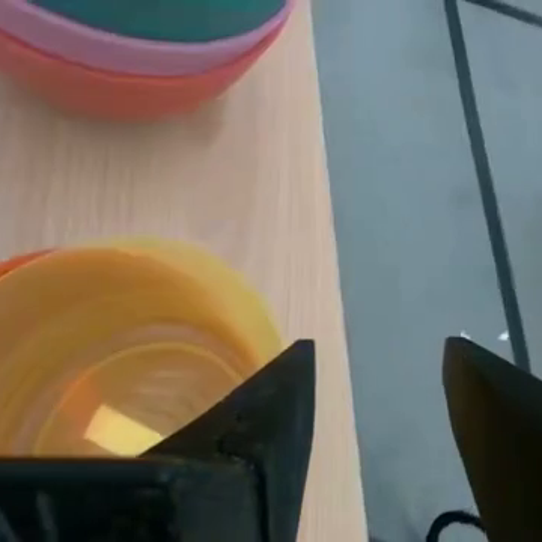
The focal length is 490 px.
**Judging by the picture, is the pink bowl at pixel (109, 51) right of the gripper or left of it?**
left

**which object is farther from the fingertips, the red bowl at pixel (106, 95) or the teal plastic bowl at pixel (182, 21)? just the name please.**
the red bowl

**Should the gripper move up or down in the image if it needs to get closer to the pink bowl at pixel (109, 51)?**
up

